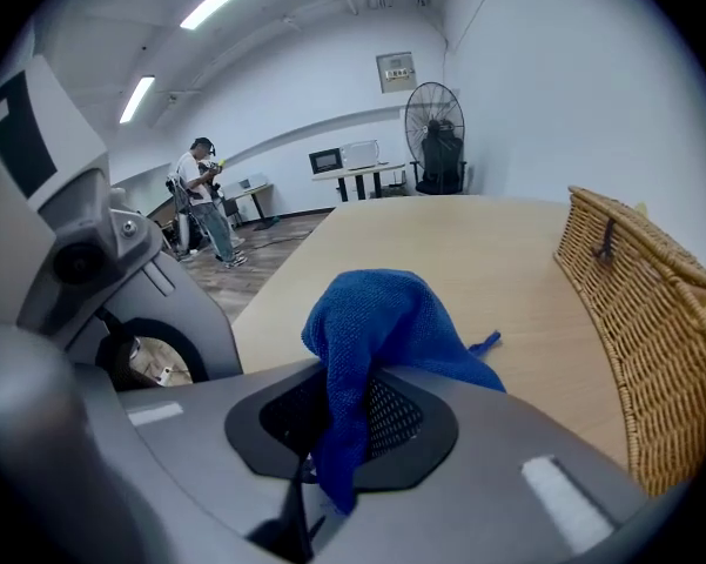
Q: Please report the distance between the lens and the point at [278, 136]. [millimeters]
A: 2202 mm
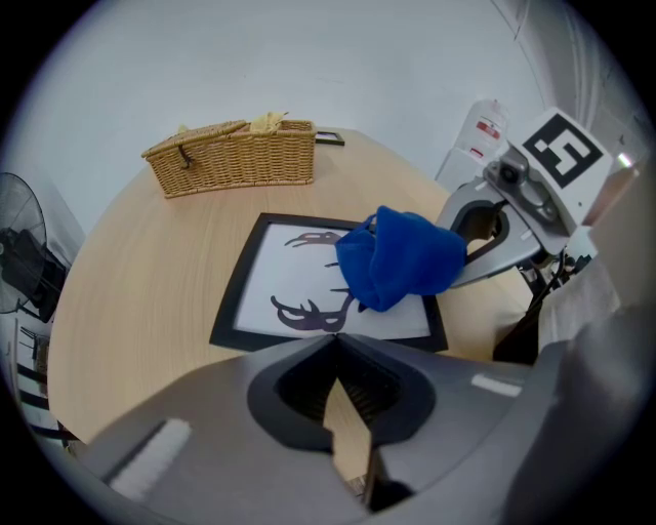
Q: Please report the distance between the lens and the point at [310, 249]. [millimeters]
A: 161 mm
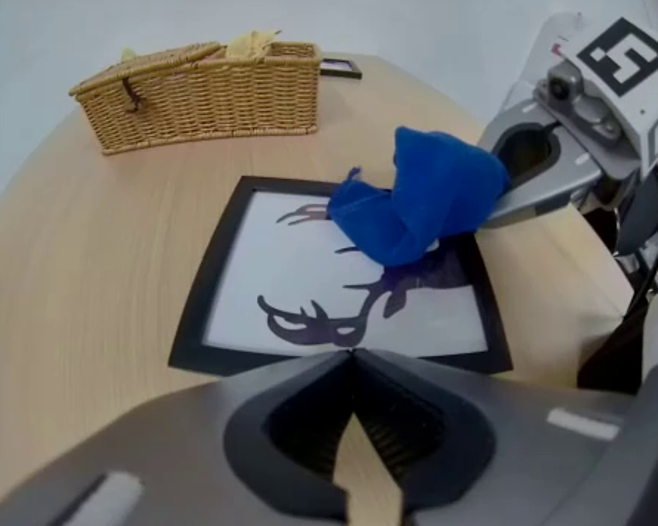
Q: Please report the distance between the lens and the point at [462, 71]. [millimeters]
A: 712 mm
